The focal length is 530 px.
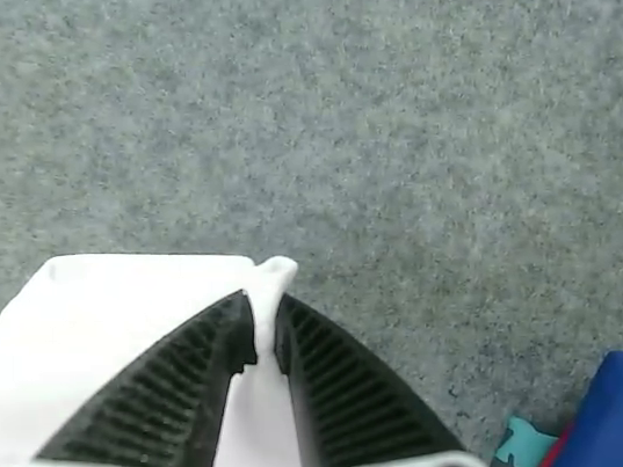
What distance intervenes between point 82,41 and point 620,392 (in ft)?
0.626

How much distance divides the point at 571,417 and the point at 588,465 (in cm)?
5.5

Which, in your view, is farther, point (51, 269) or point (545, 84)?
point (545, 84)

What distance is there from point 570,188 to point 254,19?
125mm

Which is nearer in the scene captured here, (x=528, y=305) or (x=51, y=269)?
(x=51, y=269)

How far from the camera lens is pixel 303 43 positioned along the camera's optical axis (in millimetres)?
181

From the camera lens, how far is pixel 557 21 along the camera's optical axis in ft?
0.626

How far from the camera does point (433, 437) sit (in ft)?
0.280

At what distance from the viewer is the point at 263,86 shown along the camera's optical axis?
0.179m

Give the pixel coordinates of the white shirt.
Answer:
(124, 313)

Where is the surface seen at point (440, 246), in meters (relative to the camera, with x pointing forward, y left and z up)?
(0.185, -0.045, -0.004)

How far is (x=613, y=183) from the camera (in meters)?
0.192

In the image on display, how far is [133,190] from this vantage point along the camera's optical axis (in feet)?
0.568

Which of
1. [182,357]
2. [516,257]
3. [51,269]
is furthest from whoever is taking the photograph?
[516,257]

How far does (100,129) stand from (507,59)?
0.142 m

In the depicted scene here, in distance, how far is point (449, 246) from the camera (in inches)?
7.31

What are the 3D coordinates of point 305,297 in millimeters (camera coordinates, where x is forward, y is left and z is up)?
(180, 2, -22)

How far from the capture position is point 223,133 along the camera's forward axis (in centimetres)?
17.7
